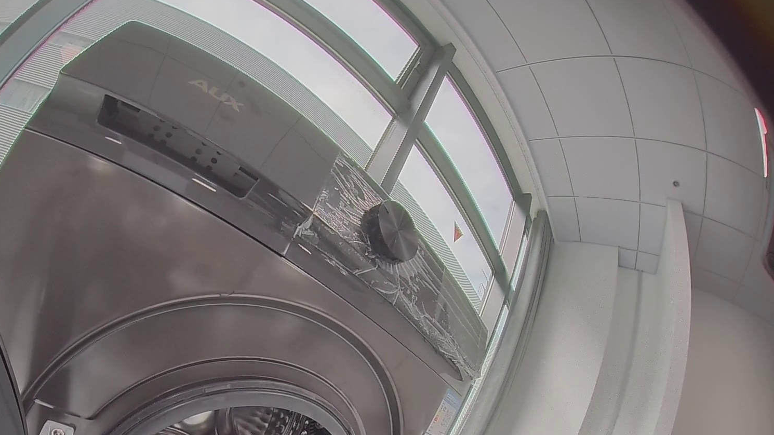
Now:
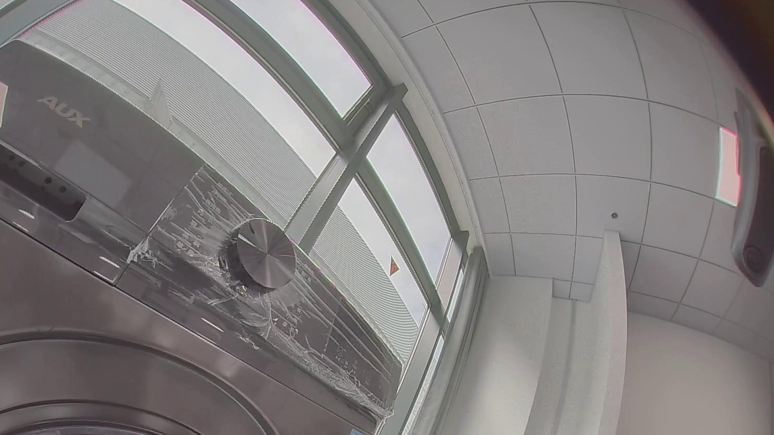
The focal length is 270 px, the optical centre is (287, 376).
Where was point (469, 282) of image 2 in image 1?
[534, 247]
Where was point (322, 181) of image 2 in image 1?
[382, 147]
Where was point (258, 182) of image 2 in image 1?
hidden
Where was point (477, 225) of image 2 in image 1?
[540, 188]
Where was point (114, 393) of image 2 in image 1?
[274, 351]
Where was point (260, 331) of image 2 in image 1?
[390, 298]
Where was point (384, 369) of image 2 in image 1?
[475, 334]
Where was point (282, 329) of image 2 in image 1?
[407, 296]
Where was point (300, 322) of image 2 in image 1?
[418, 290]
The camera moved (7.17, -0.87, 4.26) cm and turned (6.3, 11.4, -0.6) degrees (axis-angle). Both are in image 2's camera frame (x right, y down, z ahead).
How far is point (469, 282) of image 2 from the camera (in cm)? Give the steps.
In image 1: (534, 247)
Lens distortion: too large to triangulate
Depth by eye ≈ 213.4 cm
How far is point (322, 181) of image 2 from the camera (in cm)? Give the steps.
In image 1: (382, 147)
Lens distortion: too large to triangulate
Depth by eye ≈ 111.0 cm
